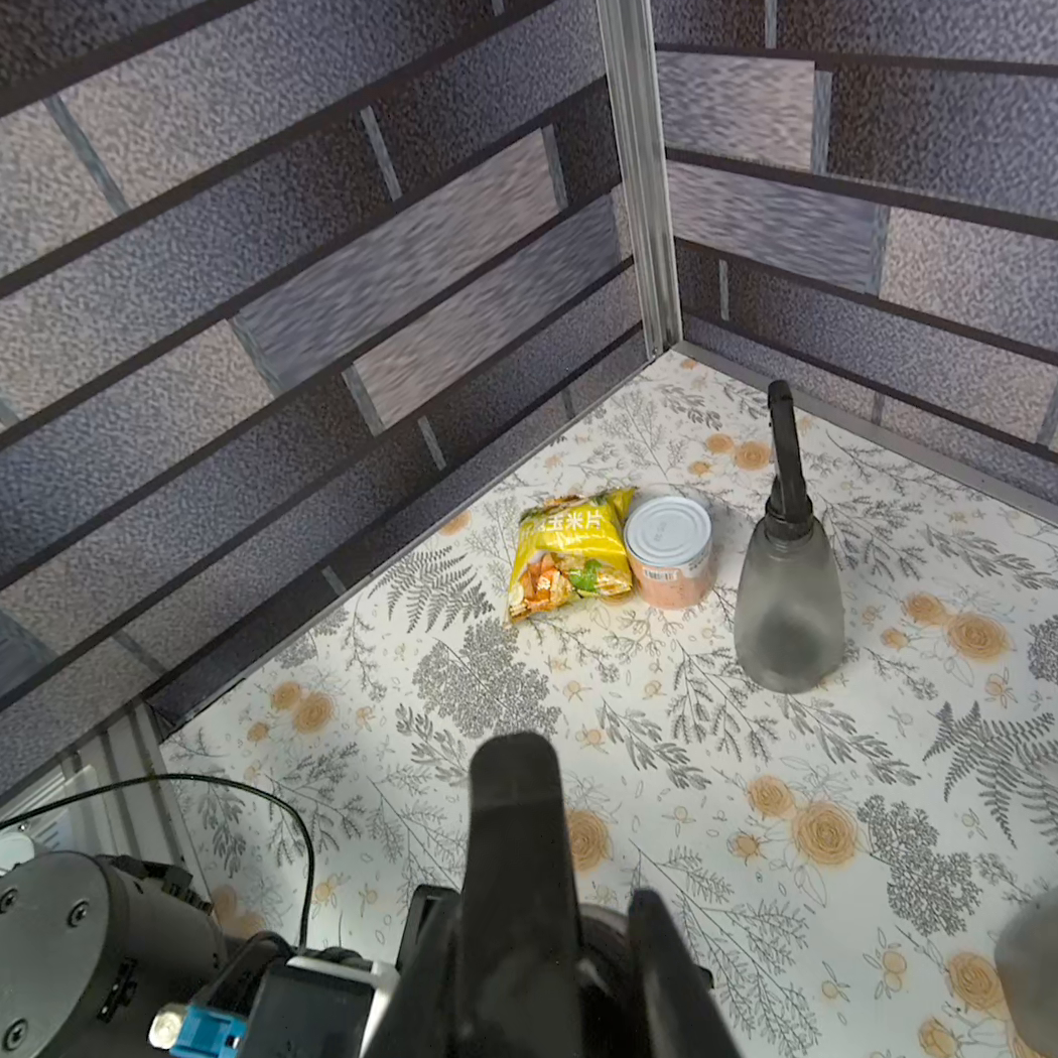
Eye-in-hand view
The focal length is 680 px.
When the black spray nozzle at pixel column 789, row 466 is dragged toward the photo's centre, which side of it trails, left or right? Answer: right
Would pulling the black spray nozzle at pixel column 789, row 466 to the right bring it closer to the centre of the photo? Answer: no
